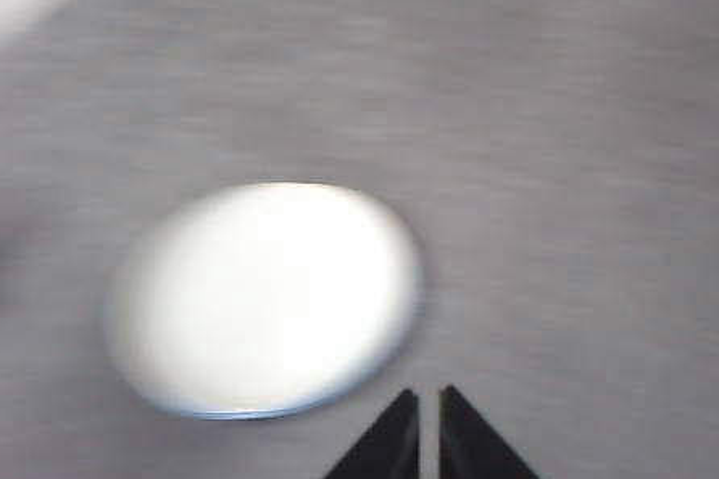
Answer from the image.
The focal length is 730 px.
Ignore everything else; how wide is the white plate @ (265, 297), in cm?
25.5 centimetres

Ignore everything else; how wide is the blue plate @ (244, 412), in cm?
25.5 centimetres

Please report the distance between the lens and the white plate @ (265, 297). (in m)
0.564 metres

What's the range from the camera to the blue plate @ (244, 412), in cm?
50.4 centimetres

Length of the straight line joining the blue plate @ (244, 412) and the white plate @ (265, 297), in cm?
9.5 centimetres

